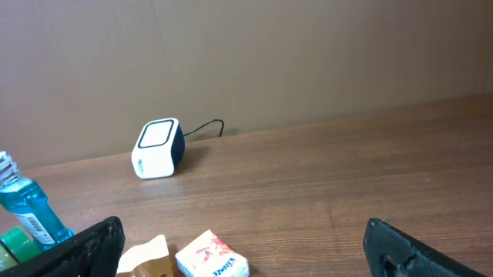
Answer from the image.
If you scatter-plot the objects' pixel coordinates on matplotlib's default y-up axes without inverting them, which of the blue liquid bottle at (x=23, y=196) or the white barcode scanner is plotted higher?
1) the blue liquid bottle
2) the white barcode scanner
1)
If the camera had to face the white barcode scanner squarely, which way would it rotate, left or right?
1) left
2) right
1)
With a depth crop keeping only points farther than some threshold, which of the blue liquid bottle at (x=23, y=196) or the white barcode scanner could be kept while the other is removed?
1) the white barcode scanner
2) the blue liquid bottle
1)
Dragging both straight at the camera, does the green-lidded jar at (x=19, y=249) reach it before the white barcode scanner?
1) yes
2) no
1)
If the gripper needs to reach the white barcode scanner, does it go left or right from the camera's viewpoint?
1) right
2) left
2)
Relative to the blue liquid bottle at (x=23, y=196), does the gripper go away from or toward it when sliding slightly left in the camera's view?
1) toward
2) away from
1)
